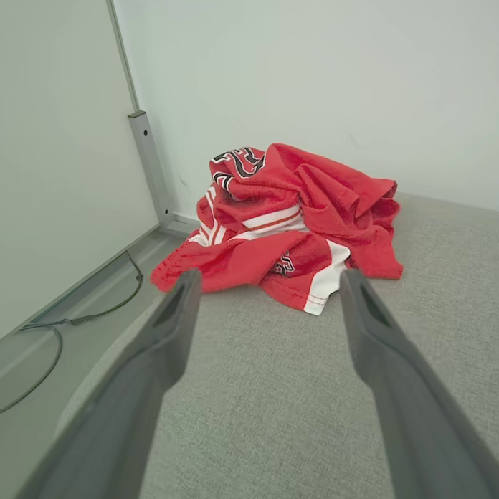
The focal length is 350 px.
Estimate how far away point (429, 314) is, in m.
0.299
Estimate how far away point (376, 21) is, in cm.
52.2
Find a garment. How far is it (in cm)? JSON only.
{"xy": [289, 218], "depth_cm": 34.0}
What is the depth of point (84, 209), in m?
0.726
